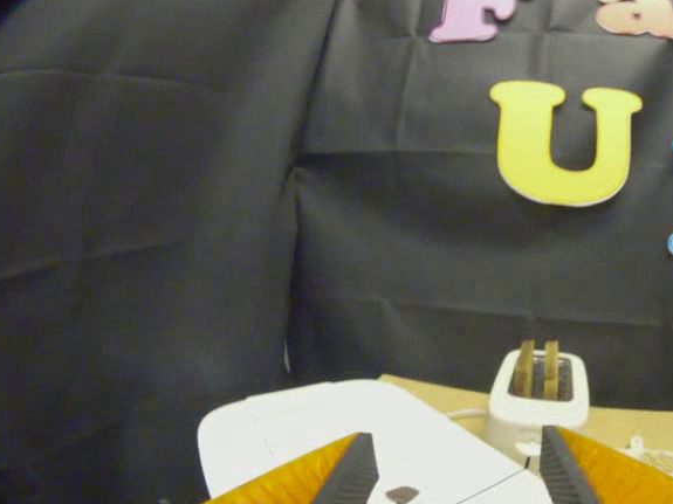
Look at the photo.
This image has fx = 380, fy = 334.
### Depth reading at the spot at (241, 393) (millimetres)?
approximately 919 millimeters

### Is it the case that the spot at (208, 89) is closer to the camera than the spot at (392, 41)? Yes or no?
yes

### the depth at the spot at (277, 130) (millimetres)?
approximately 971 millimeters

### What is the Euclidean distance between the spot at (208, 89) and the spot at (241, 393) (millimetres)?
approximately 855 millimeters

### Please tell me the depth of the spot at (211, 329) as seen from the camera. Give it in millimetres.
approximately 861 millimeters

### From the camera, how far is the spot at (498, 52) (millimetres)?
approximately 744 millimeters

